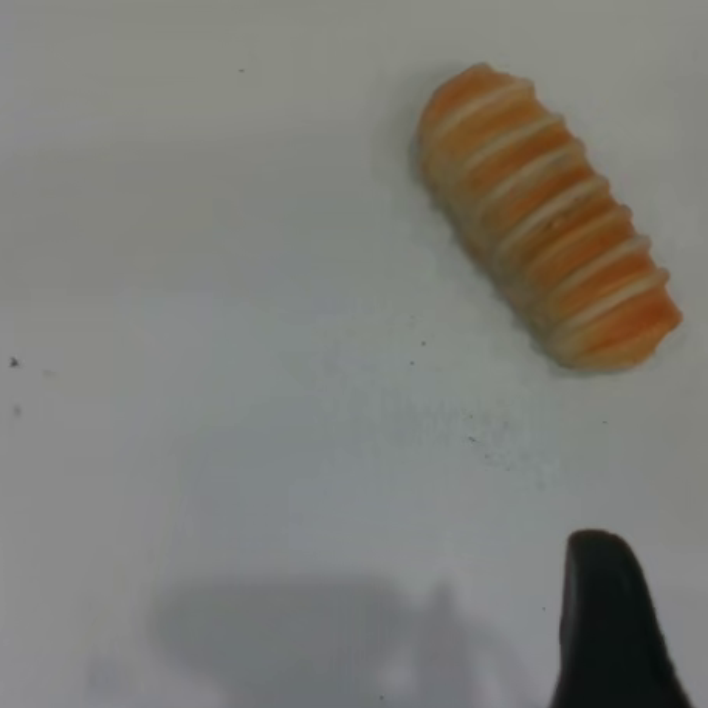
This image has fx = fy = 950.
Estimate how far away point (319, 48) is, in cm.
43.9
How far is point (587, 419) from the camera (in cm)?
41.4
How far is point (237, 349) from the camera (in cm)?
40.4
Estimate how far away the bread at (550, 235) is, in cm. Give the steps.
Real span: about 14.5 cm
Edges: (444, 84), (640, 362)
Span in the image = sqrt((640 - 444)^2 + (362 - 84)^2) = 340 px
Depth = focal length * real span / span in the image = 950 * 14.5 / 340 = 40.5 cm
